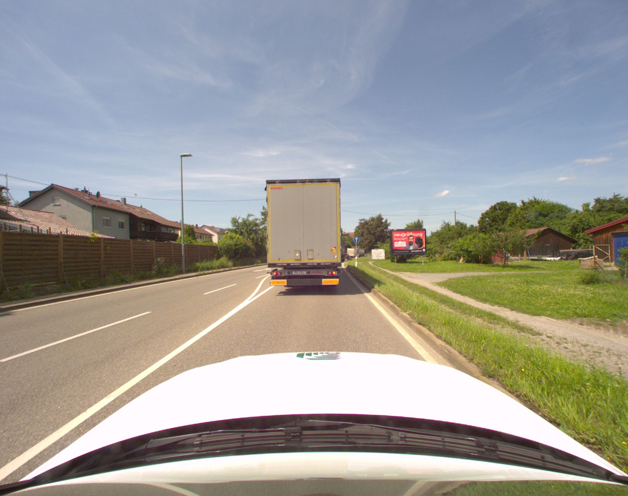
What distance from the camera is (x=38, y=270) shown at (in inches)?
372

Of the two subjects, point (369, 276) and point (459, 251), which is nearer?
point (369, 276)

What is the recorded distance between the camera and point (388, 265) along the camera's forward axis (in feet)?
99.8

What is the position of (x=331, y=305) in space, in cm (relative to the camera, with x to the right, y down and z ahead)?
(49, 159, 748)

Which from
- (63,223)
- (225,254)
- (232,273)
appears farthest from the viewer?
(63,223)

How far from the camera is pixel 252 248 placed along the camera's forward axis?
32.3 metres

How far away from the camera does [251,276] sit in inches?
660

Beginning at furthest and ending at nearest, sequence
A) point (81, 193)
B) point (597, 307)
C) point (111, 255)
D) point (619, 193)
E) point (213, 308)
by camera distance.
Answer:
point (619, 193) > point (81, 193) > point (111, 255) > point (597, 307) > point (213, 308)

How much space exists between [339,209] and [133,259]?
11.6 meters

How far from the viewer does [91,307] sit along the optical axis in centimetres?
778

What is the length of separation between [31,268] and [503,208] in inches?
3078

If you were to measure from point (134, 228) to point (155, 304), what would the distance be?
38.9 meters

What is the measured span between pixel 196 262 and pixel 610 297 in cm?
2257

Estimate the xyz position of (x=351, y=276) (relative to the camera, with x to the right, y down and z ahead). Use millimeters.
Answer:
(2261, 1713, 16366)

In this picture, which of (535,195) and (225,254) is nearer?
(225,254)

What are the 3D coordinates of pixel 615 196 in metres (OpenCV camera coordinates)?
(57.74, -9.77, 51.67)

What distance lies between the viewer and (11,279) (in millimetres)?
8623

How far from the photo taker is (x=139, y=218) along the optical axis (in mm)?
40152

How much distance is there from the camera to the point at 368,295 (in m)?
9.09

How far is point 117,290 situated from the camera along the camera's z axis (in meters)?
11.0

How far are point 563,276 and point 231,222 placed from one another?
32.0 metres

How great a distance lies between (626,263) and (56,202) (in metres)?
52.0

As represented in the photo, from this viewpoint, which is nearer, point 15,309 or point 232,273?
point 15,309
